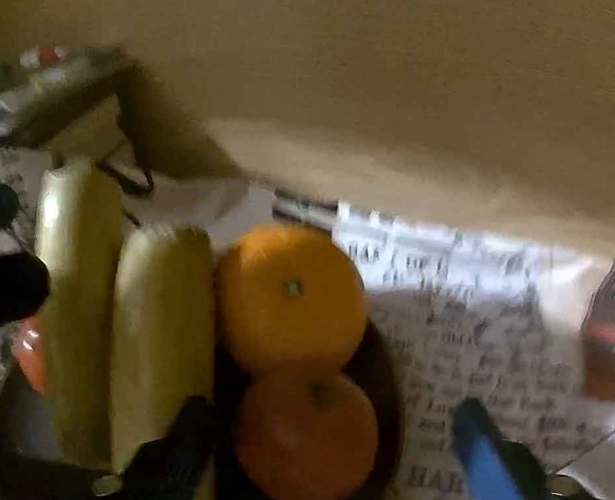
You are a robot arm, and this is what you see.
(1) Farther one, the red-orange fruit at (308, 437) or the dark round bowl at (384, 388)?
Solution: The dark round bowl.
(2) Is the point at (554, 5) further back in the scene than the point at (110, 55)?
Solution: No.
(3) From this vantage point, how far off is the point at (251, 71)?
Solution: 22.5 centimetres.
(4) Can you measure the point at (274, 38) to the red-orange fruit at (308, 437)?
Solution: 19.9 centimetres.
(5) Is the distance from the camera to the point at (406, 473) smaller than the distance from the camera to the point at (274, 38)?
Solution: Yes.
